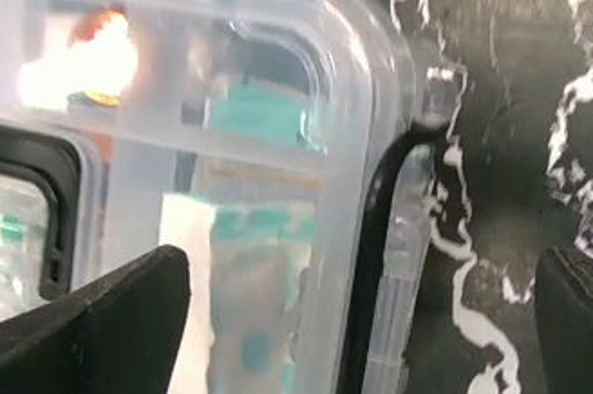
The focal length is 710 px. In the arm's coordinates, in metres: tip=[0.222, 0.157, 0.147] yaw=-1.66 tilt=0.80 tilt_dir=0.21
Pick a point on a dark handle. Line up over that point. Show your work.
Dark handle: at (42, 159)
Where the gripper would land: (372, 251)
Error right in the image ≈ -0.080 m
Error up in the image ≈ 0.019 m
Image right, in the arm's axes = (cos(yaw), sin(yaw)) = (cos(-1.66), sin(-1.66)) = (-0.089, -0.996)
Image up, in the arm's axes = (-sin(yaw), cos(yaw)) = (0.996, -0.089)
Move = error right × image right + error up × image up = -0.080 × (-0.089, -0.996) + 0.019 × (0.996, -0.089) = (0.026, 0.078) m
New position = tip + move = (0.222, 0.157) + (0.026, 0.078) = (0.248, 0.235) m
Length of the move = √(0.026² + 0.078²) = 0.082 m
Already lined up (within 0.02 m)? 0.082 ≥ 0.02, so no
